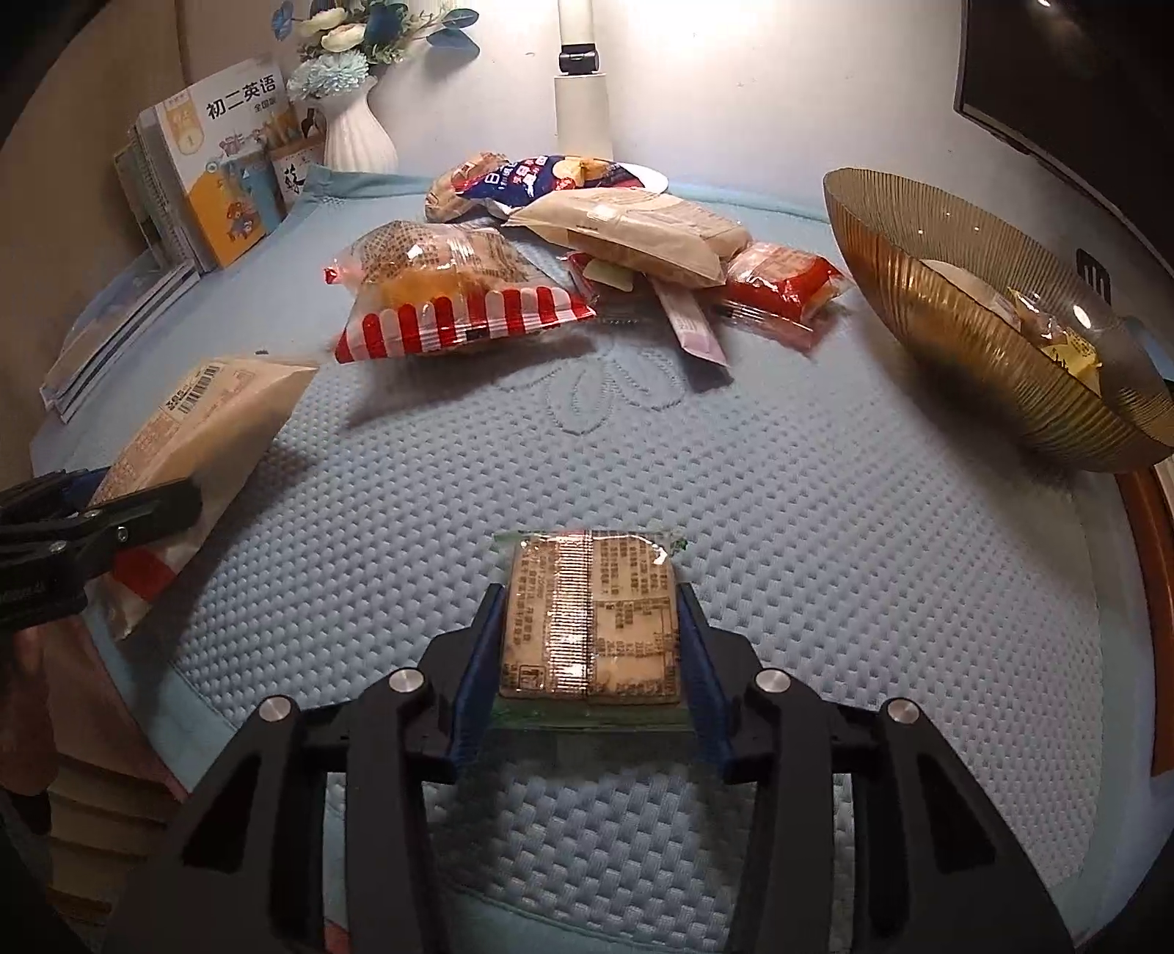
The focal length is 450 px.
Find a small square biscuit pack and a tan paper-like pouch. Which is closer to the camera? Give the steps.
Small square biscuit pack: pixel (589, 613), depth ≈ 10.4 cm
Tan paper-like pouch: pixel (632, 232), depth ≈ 17.3 cm
Comparison: 10.4 < 17.3
Answer: small square biscuit pack
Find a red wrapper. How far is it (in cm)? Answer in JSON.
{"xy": [782, 283], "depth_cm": 18.6}
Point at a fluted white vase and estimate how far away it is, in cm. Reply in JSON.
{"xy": [360, 133], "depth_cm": 35.5}
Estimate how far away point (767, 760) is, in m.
0.061
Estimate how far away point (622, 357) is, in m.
0.195
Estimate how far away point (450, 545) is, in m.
0.142
